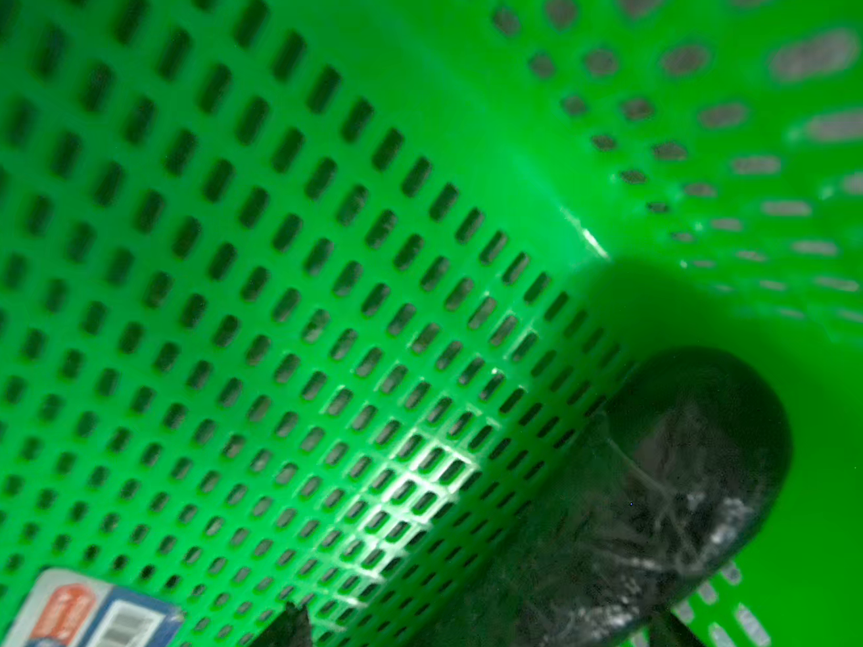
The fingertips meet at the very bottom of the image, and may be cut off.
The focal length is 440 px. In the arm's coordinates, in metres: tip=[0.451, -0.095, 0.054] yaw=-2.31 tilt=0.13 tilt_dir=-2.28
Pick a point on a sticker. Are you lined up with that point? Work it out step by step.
Sticker: pixel (89, 638)
Where the gripper would land: (471, 507)
Gap right in the image ~ -0.109 m
Gap up in the image ~ -0.028 m
Image right, in the arm's axes = (cos(yaw), sin(yaw)) = (cos(-2.31), sin(-2.31)) = (-0.674, -0.739)
Image up, in the arm's axes = (-sin(yaw), cos(yaw)) = (0.739, -0.674)
Move = gap right * image right + gap up * image up = -0.109 * (-0.674, -0.739) + (-0.028) * (0.739, -0.674) = (0.053, 0.099) m
Goal = tip + move = (0.451, -0.095) + (0.053, 0.099) = (0.504, 0.004) m
Distance to move = sqrt(0.053**2 + 0.099**2) = 0.112 m
Lined up (within 0.02 m)? 0.112 >= 0.02, so no
